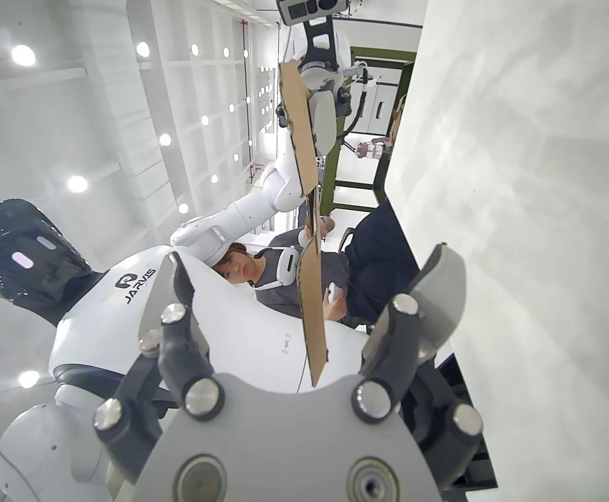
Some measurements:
Depth order question: does pixel (x=375, y=310) come after pixel (x=429, y=88) going away from the camera?

yep

What depth would a depth sensor at the camera report for pixel (x=484, y=324) (cm)? No need to be exact.

25

what is distance of pixel (x=530, y=236) to the camera
I need it in cm. No need to be exact.

20

How far into the scene is pixel (x=86, y=124), counting from the camera (cm)? No need to be exact.

361

What's the camera depth reading for pixel (x=134, y=66) (cm)? No need to be exact.

395

What's the camera depth reading for pixel (x=226, y=355) (cm)? No need to be exact.

38

